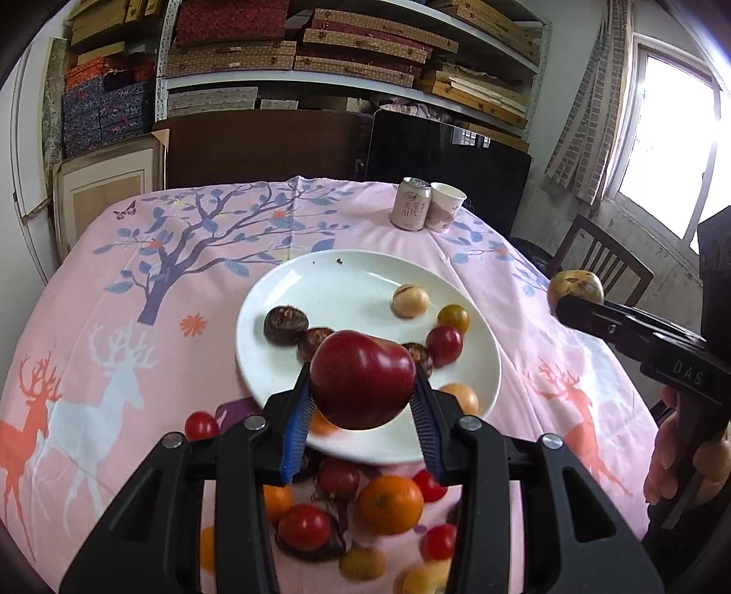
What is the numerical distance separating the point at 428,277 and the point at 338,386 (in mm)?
278

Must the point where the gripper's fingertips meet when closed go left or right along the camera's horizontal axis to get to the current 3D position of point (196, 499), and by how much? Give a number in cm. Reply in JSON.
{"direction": "left", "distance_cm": 4.7}

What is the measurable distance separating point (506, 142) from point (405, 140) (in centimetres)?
66.5

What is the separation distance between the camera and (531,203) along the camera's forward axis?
56.16 inches

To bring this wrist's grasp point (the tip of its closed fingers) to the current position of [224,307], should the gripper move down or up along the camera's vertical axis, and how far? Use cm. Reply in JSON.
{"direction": "up", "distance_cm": 2.8}

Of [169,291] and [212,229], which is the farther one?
[212,229]

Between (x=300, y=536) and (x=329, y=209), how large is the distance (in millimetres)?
507

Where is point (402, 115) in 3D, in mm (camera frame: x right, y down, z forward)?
(175, -788, 997)

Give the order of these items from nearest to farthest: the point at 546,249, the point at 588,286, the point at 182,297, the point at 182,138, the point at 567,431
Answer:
1. the point at 588,286
2. the point at 567,431
3. the point at 182,297
4. the point at 182,138
5. the point at 546,249

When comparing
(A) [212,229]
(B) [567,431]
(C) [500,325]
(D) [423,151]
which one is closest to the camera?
(B) [567,431]

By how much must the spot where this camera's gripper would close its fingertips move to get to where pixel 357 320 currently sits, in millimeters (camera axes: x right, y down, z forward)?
(-4, -14, 172)

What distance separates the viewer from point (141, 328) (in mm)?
235

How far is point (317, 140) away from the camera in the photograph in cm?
104.4

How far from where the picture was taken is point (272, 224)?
0.448 metres

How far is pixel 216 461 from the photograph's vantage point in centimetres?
6.2

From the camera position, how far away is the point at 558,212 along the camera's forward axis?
1275mm

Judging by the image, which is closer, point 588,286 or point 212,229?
point 588,286

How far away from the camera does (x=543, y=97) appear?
1113 millimetres

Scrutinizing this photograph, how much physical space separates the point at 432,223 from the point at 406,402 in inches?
18.82

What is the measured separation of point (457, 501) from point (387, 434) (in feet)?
0.276

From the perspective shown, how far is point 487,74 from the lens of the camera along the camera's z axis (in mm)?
1066

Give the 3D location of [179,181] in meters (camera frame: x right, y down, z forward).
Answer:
(-0.765, -0.504, 0.921)

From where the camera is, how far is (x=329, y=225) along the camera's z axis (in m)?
0.474

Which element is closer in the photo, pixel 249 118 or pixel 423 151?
pixel 249 118

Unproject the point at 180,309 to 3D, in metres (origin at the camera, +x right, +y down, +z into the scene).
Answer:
(-0.204, 0.009, 0.270)

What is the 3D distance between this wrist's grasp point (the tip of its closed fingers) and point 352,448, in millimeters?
86

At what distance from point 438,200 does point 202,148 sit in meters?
0.991
